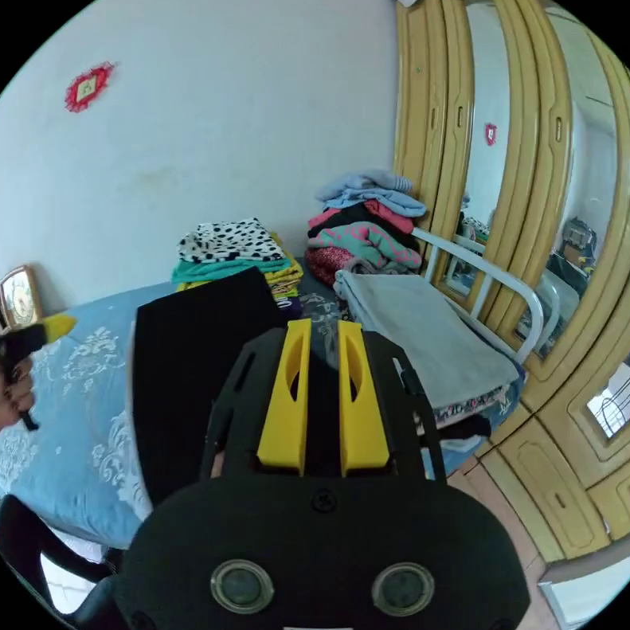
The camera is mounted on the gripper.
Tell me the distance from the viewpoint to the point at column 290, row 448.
Estimated at 6.0 centimetres.
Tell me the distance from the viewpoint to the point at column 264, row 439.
Estimated at 6.3 centimetres.
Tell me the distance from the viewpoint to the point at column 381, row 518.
Estimated at 3.7 centimetres.
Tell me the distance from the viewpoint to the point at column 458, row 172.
Estimated at 71.5 centimetres.
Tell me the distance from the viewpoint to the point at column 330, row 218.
Estimated at 103.4 centimetres.
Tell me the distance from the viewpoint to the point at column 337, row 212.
Estimated at 101.6 centimetres.
